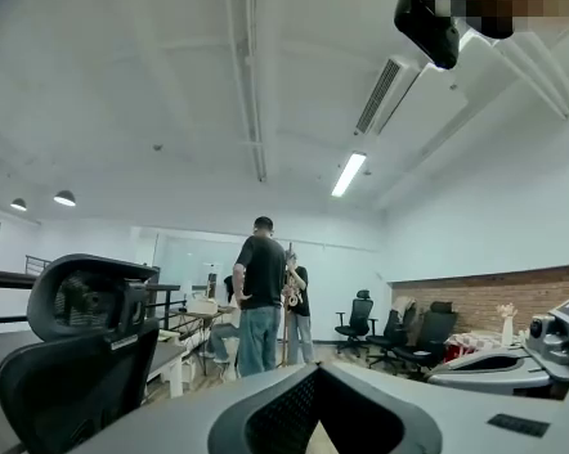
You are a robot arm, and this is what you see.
Input: From where the camera stands, is point (x=408, y=283) or point (x=339, y=250) closer?
Output: point (x=408, y=283)
Input: Work out how far point (x=277, y=149) is from the camera's viewpoint. (in centimetres) Round it. Spell it out.
Output: three hundred thirty-seven centimetres
Input: Which of point (x=451, y=233) and point (x=188, y=216) is at the greater distance from the camera?
Output: point (x=188, y=216)
